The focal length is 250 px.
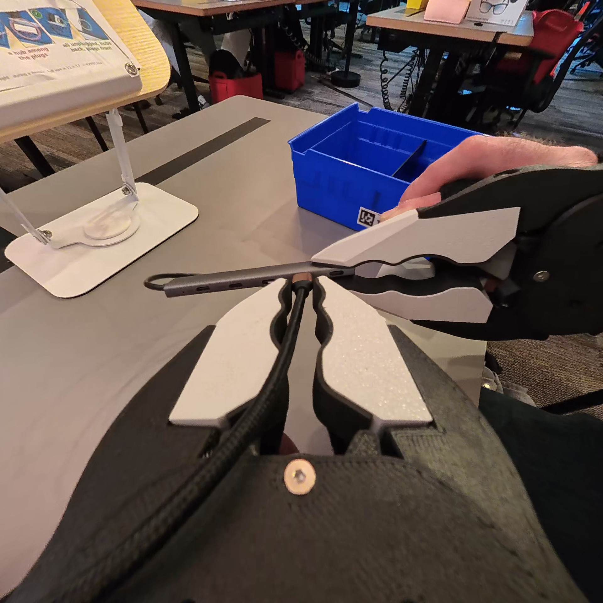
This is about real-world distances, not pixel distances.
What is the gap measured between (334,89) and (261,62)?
92.5 centimetres

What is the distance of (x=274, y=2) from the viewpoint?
1997mm

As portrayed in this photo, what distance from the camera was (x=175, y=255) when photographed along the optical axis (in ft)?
1.180

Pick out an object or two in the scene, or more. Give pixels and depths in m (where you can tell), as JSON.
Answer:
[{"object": "black braided usb-c cable", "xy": [287, 345]}, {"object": "grey table", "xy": [98, 342], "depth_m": 0.278}, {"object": "blue bin", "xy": [359, 169], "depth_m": 0.322}, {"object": "grey hub", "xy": [248, 280], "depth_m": 0.152}]

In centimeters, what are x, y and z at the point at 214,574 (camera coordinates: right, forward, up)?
(-1.3, 3.8, -4.1)

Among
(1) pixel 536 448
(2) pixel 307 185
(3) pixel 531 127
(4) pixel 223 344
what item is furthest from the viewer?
(3) pixel 531 127

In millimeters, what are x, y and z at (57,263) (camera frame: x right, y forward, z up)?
(-325, 338, 51)

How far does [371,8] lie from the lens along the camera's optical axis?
13.699 ft

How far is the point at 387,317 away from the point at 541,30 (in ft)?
7.810

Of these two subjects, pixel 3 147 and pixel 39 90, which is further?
pixel 3 147

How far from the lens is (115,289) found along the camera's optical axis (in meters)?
0.320

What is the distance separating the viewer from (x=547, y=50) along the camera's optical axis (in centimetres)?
151.3

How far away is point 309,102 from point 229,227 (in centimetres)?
315.1

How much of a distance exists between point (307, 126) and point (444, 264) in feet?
2.121

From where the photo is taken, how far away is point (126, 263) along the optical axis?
34.3 cm

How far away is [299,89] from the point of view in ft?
9.828

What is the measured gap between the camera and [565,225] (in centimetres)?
10.6

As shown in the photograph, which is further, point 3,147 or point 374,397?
point 3,147
